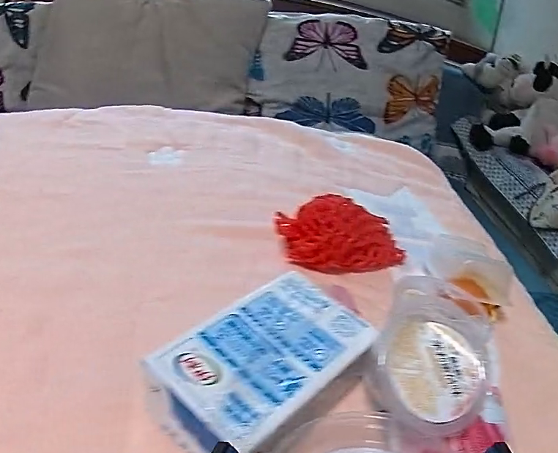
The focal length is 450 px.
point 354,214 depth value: 12.7 in
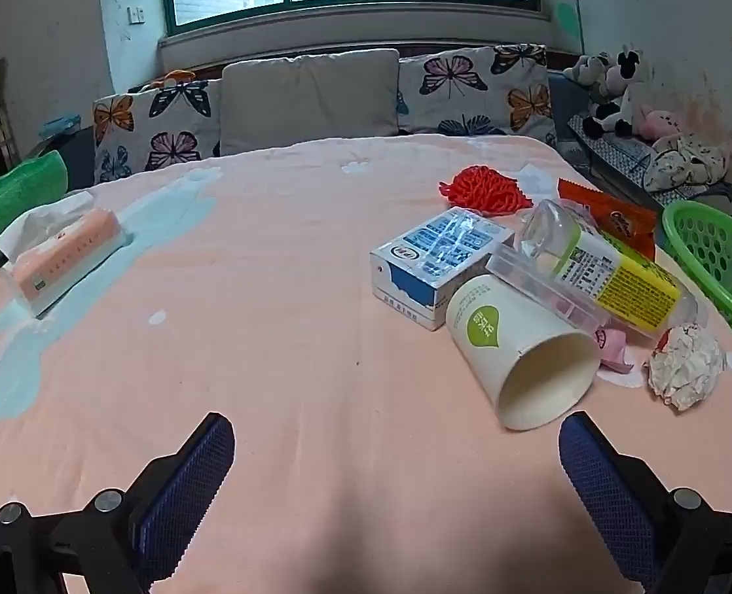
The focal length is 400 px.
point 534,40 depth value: 67.2 in
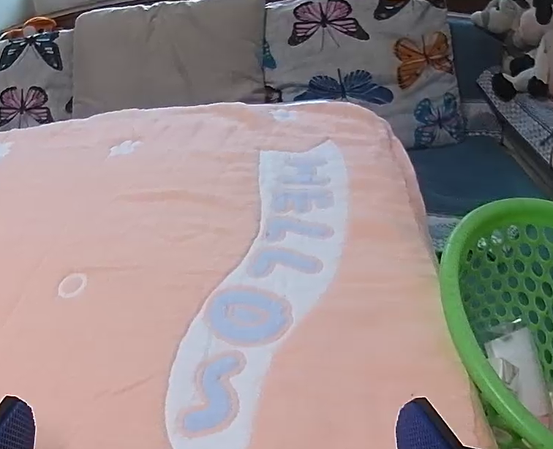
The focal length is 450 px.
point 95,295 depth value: 12.7 in
